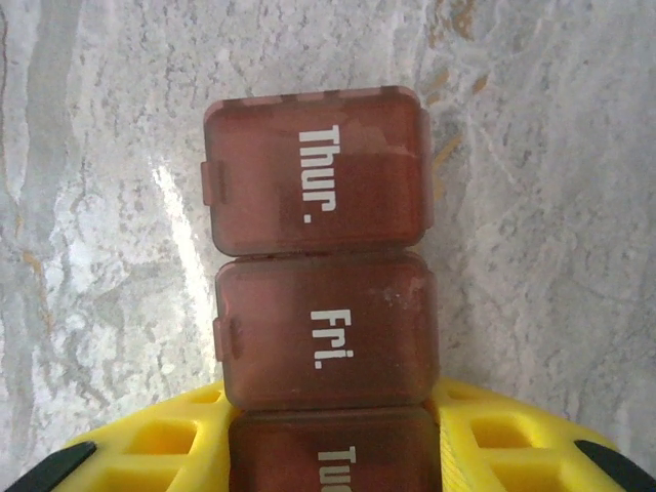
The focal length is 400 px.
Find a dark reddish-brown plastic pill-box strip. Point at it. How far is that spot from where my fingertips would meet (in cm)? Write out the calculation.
Where the fingertips would meet: pixel (333, 398), depth ≈ 9.3 cm
Dark reddish-brown plastic pill-box strip: pixel (320, 171), depth ≈ 7.0 cm
Ahead = object depth − fingertip depth = 7.0 − 9.3 = -2.3 cm
Right of the fingertips ≈ -0.3 cm
Down from the fingertips ≈ -4.8 cm
Total distance = √(ahead² + right² + down²) = √((-2.3)² + (-0.3)² + (-4.8)²) = 5.3 cm
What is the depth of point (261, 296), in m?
0.07
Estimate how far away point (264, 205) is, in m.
0.07
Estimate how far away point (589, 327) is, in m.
0.09
